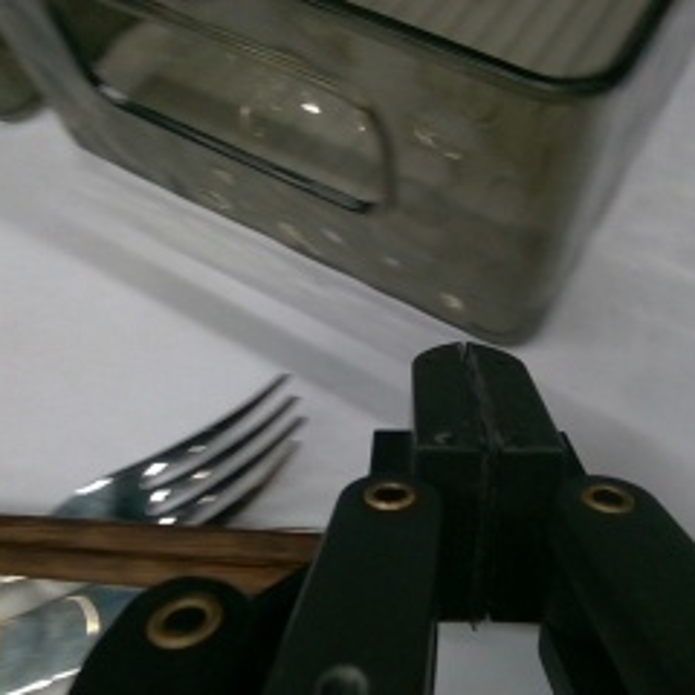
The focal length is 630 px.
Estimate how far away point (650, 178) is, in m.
0.173
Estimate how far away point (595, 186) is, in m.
0.119
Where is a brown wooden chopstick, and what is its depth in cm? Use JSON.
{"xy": [33, 537], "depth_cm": 12.7}
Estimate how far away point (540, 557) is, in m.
0.075
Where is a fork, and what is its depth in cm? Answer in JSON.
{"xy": [207, 458], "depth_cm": 13.8}
